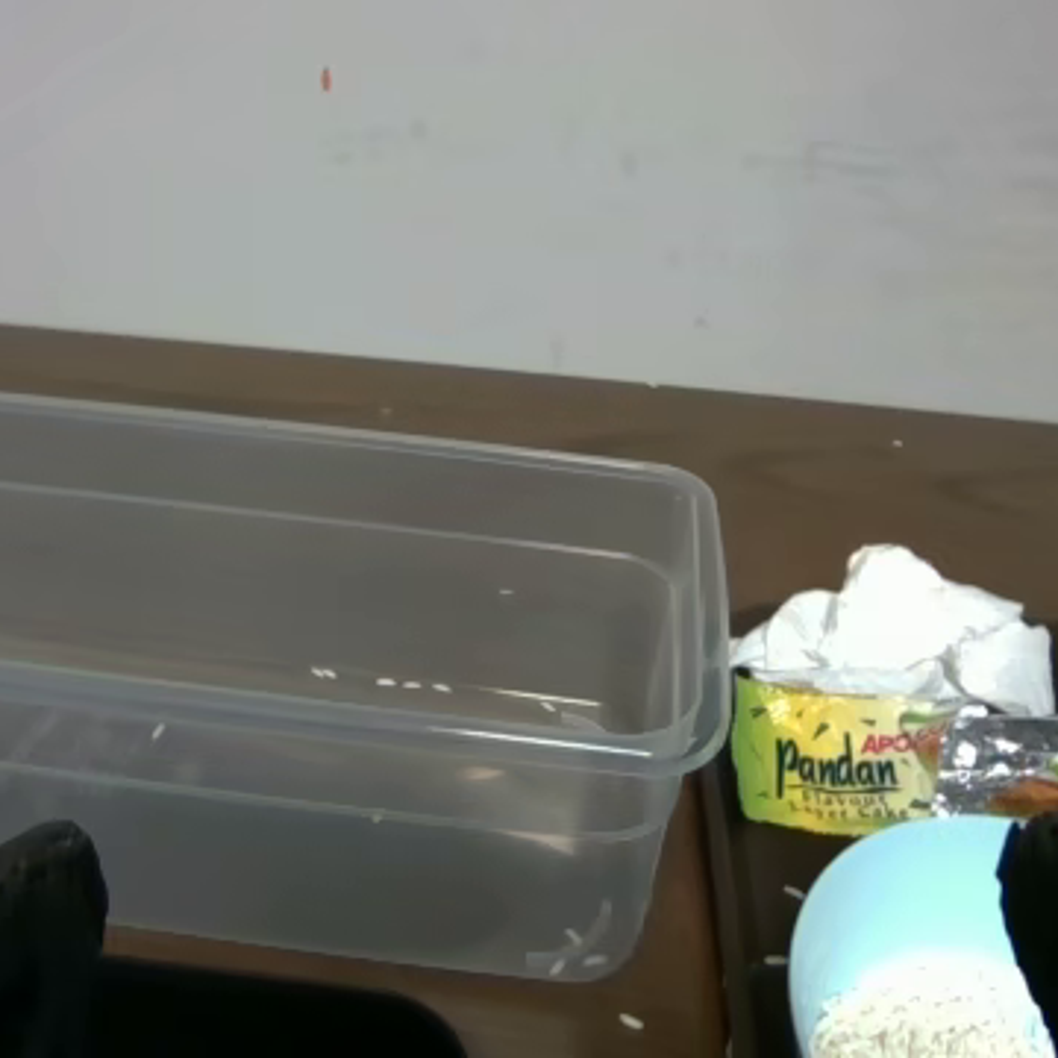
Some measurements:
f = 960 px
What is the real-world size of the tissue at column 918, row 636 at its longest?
About 10.4 centimeters
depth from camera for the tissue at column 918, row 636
About 35.3 centimeters
